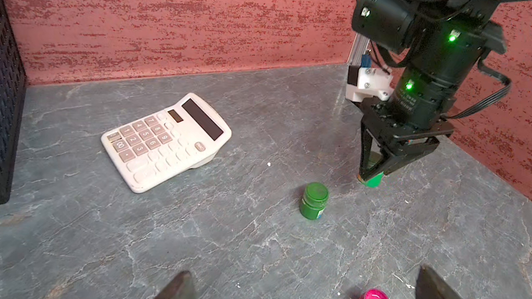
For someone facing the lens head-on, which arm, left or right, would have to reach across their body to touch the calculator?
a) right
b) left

b

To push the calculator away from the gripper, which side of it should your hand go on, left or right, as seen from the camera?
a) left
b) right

b

